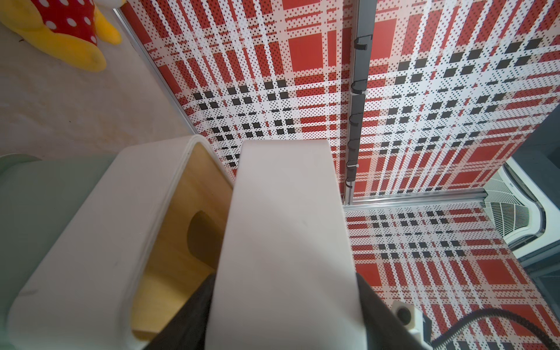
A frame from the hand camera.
tool tip to the yellow plush toy at x=61, y=26 along axis (centimetres):
22
gripper line to the yellow plush toy at x=61, y=26, vertical (wrist cam) (centimetres):
up: 13
the yellow plush toy at x=61, y=26 lateral side:
left
